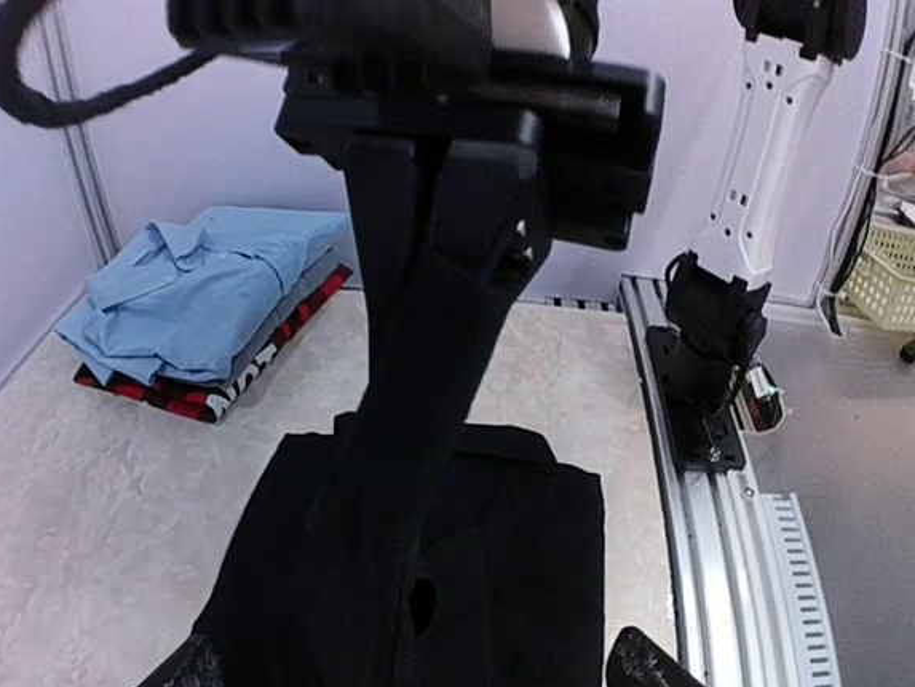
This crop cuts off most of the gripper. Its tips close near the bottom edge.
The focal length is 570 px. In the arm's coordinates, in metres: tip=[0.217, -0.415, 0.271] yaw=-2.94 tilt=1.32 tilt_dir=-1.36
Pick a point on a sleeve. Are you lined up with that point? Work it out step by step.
Sleeve: at (529, 446)
Where the gripper would land, going straight down: below the picture
Gap right in the picture ≈ 0.091 m
Gap up in the picture ≈ 0.269 m
Picture right, in the arm's axes = (cos(yaw), sin(yaw)) = (cos(-2.94), sin(-2.94)) = (-0.980, -0.200)
Picture up, in the arm's axes = (-sin(yaw), cos(yaw)) = (0.200, -0.980)
Move = gap right × picture right + gap up × picture up = 0.091 × (-0.980, -0.200) + 0.269 × (0.200, -0.980) = (-0.035, -0.282) m
Goal = tip + move = (0.217, -0.415) + (-0.035, -0.282) = (0.182, -0.697) m
Length of the move = √((-0.035)² + (-0.282)²) = 0.284 m
Lined up (within 0.02 m)? 0.284 ≥ 0.02, so no
